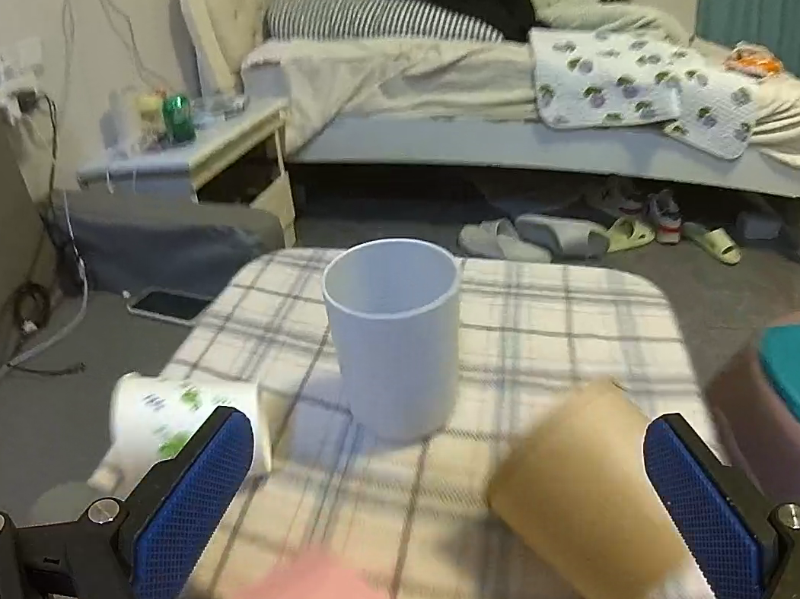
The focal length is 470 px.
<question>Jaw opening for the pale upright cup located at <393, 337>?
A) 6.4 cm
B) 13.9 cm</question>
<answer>A</answer>
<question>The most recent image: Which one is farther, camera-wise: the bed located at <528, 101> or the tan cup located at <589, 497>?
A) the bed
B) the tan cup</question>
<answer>A</answer>
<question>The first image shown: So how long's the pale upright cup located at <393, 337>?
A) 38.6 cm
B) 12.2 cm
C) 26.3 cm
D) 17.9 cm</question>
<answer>B</answer>
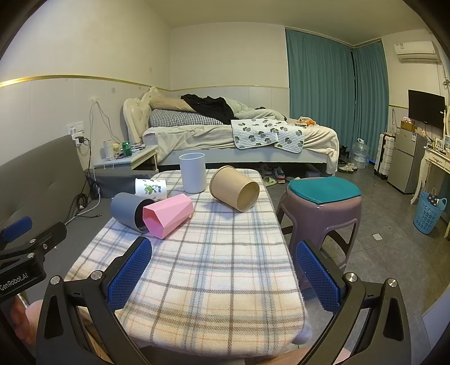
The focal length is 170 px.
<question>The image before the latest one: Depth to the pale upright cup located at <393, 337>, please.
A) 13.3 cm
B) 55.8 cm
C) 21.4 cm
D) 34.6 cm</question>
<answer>C</answer>
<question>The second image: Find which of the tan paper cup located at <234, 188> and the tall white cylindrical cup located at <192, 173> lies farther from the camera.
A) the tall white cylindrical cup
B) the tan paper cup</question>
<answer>A</answer>
